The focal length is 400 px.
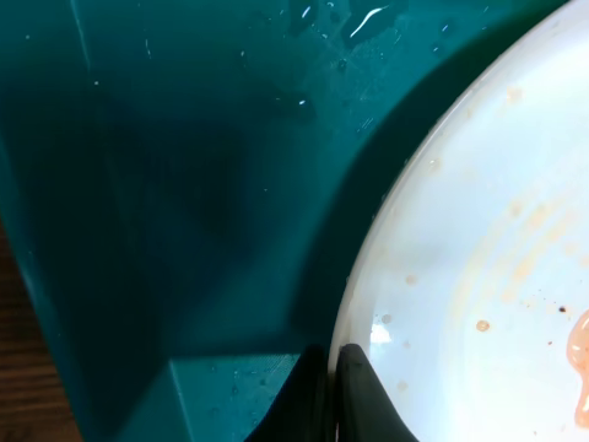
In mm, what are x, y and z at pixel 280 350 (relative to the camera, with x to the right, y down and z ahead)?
(-3, 33, 103)

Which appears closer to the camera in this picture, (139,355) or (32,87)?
(32,87)

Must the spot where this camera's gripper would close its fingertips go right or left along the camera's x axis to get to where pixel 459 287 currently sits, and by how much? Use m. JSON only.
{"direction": "right", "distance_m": 0.033}

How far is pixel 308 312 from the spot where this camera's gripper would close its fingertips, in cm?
1.3

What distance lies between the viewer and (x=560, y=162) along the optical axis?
88 millimetres

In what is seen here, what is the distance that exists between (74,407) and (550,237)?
0.122m

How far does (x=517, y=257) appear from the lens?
94 mm

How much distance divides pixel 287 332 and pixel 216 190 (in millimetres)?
40

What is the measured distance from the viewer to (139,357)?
9.8 cm

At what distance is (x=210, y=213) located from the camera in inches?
3.60

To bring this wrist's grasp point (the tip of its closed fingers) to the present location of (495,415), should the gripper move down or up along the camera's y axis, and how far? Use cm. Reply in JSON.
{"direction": "down", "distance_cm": 2.0}

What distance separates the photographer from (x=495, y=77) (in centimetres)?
8.5

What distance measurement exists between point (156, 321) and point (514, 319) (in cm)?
9.0

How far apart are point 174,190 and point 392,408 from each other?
61 millimetres

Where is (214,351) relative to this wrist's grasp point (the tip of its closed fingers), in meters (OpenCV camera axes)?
(-0.028, -0.001, 0.006)

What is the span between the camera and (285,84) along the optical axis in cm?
8.5

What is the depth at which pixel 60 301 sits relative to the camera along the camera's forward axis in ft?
0.293

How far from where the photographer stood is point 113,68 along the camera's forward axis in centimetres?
8.1

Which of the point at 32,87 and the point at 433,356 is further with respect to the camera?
the point at 433,356

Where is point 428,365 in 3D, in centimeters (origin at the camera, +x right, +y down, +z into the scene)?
(3.5, 3.7, 10.0)

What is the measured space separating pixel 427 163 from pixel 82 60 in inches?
2.89

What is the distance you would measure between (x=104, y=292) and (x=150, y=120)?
0.128ft

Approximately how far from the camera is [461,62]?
86 mm

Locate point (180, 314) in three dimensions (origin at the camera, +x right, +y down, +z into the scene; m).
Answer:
(-0.027, 0.022, 0.097)
